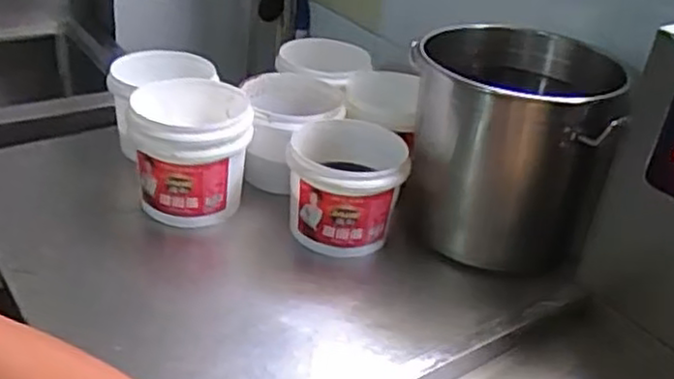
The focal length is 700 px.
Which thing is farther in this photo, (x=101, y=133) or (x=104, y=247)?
(x=101, y=133)

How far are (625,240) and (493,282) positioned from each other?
204mm

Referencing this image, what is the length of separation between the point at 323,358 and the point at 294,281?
0.578ft

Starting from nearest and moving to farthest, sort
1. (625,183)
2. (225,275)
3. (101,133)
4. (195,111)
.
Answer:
(625,183) → (225,275) → (195,111) → (101,133)

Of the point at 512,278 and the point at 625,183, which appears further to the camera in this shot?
the point at 512,278

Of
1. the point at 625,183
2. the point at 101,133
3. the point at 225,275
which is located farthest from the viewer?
the point at 101,133

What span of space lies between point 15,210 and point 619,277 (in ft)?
3.231

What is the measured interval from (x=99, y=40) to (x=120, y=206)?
962 mm

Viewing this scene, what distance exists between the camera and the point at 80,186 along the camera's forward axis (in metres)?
1.263

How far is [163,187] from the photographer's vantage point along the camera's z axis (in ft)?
3.715

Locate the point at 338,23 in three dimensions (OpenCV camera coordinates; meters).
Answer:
(0.004, -0.485, 2.048)

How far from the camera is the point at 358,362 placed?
92.3cm

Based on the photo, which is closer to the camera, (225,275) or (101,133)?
(225,275)

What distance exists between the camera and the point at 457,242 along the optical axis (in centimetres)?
109.9

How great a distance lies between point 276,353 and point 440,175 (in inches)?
15.11

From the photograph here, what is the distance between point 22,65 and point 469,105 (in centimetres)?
144.9

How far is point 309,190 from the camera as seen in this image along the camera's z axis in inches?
42.59

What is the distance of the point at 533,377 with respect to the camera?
979mm

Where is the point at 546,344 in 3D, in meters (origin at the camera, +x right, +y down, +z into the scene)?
(0.310, 0.230, 1.039)

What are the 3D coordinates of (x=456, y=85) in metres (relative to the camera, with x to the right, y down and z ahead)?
(0.171, -0.149, 1.004)

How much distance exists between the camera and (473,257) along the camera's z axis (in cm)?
110.5

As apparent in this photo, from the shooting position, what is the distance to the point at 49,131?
4.806ft

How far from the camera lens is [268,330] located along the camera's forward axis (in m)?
0.952
